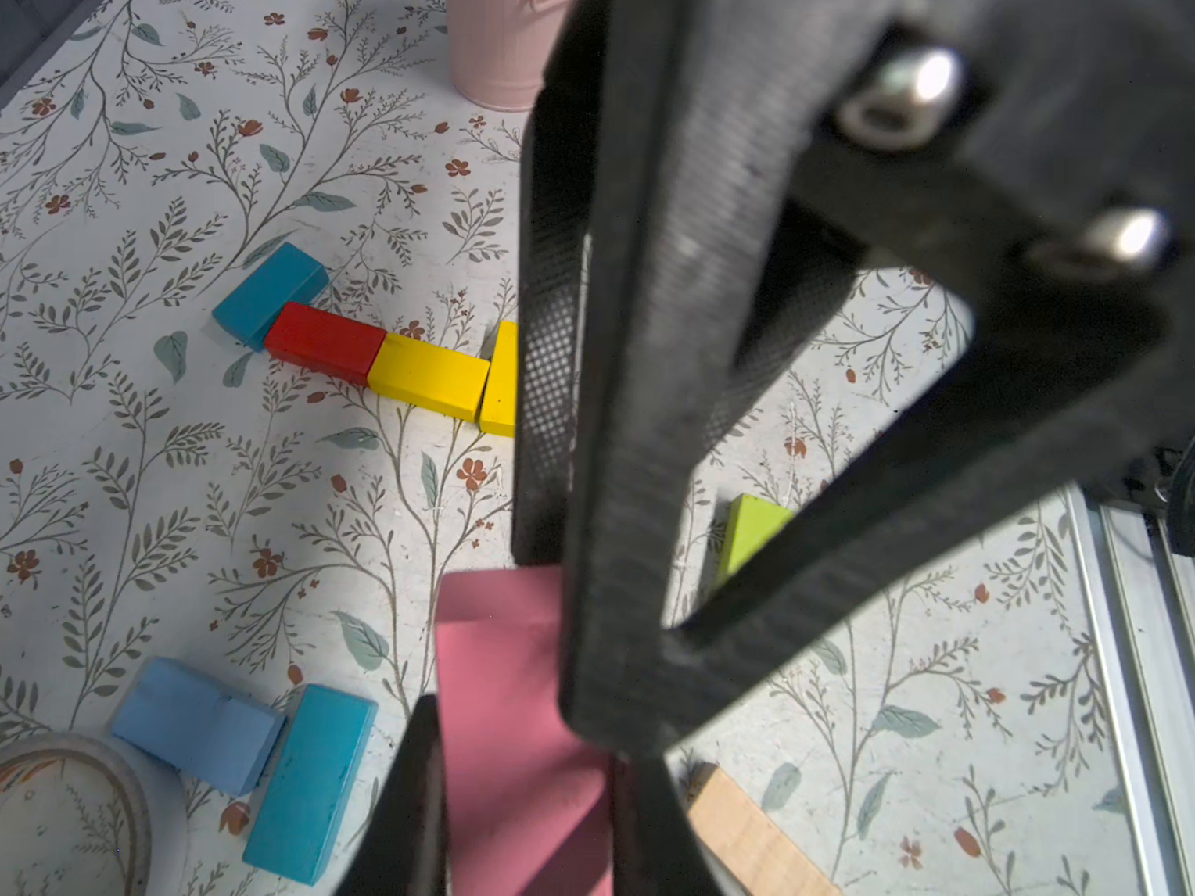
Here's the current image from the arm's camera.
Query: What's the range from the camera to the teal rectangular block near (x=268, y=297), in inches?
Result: About 11.7in.
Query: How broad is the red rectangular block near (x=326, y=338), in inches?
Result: About 1.2in.
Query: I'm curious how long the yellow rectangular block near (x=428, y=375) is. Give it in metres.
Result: About 0.061m.
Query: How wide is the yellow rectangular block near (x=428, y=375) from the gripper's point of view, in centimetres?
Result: About 3.4cm.
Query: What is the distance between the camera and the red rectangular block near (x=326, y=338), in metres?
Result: About 0.289m.
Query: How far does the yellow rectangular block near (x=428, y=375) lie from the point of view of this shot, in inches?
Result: About 11.1in.
